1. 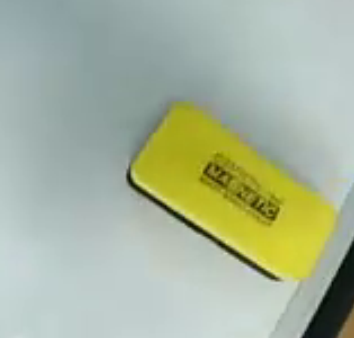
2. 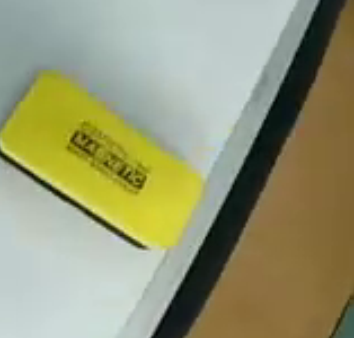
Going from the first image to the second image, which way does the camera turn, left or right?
Right.
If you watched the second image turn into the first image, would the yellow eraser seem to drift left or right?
Right.
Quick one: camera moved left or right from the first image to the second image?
Right.
